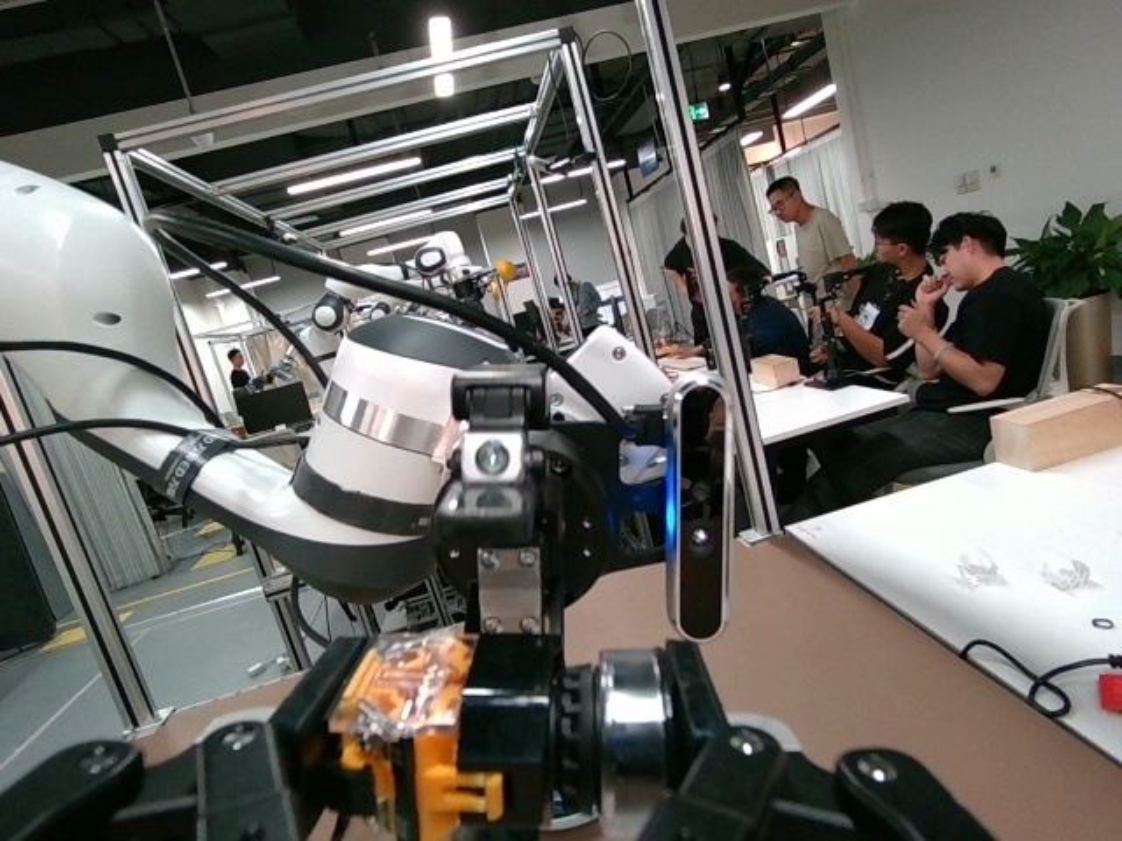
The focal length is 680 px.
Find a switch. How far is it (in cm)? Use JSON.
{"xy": [421, 719], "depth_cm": 12.0}
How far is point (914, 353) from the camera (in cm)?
264.9
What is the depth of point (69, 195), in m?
0.401
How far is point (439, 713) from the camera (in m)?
0.121
